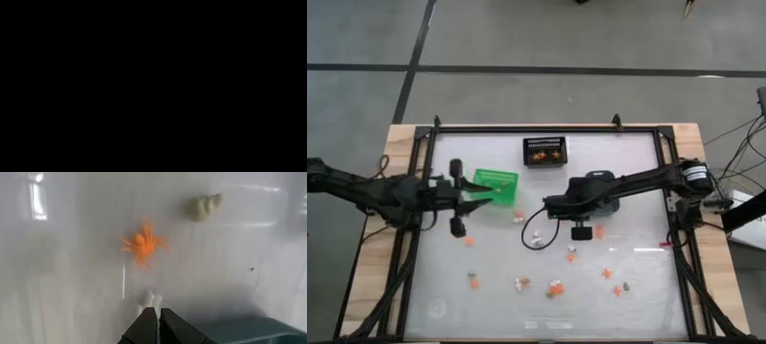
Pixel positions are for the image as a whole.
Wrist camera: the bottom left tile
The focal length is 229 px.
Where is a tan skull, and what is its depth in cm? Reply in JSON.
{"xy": [205, 206], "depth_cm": 14.8}
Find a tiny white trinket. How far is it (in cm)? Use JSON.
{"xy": [150, 300], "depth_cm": 17.3}
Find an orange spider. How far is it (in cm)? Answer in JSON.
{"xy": [142, 243], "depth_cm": 15.5}
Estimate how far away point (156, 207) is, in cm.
15.1
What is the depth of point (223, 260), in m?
0.176
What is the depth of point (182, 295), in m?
0.178
